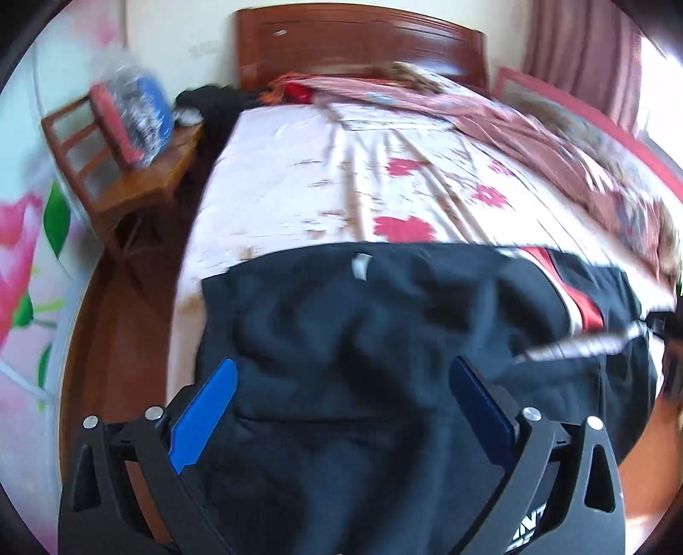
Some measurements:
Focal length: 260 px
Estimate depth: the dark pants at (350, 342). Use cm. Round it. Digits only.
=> 25
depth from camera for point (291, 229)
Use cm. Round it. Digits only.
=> 40
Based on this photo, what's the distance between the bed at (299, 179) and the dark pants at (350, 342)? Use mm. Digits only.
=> 385
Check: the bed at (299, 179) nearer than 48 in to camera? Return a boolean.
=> True
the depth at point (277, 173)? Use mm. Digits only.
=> 527
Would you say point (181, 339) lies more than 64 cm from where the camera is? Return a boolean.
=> False
